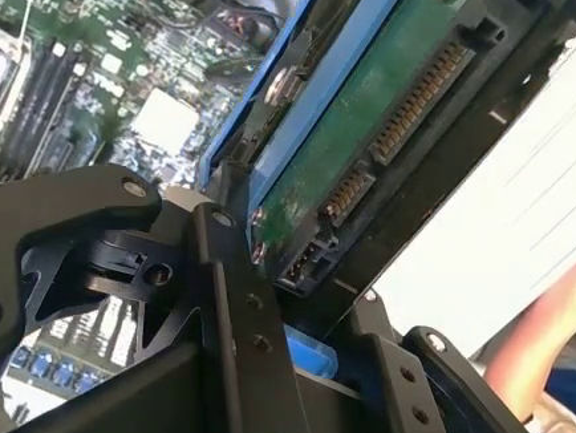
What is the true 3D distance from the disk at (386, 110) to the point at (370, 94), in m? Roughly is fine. about 0.01m
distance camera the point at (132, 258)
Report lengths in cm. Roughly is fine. about 10cm
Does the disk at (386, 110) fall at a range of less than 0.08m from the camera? no
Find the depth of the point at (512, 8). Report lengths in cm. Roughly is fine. about 9cm
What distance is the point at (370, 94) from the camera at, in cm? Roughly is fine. about 11cm
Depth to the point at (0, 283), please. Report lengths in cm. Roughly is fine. about 7cm
